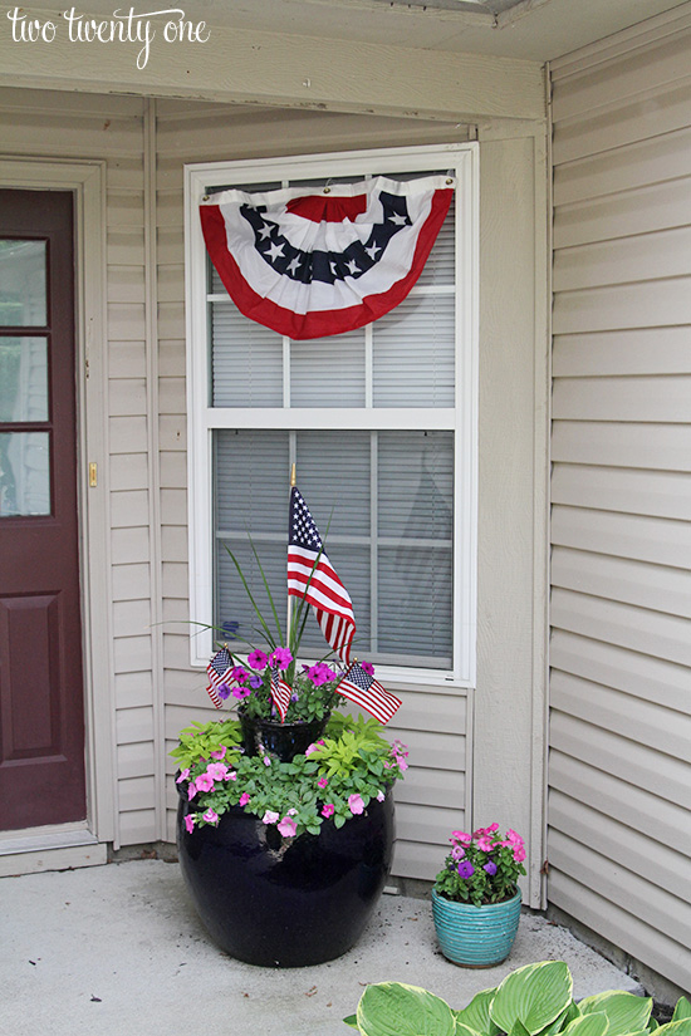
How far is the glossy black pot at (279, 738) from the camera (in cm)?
297.7
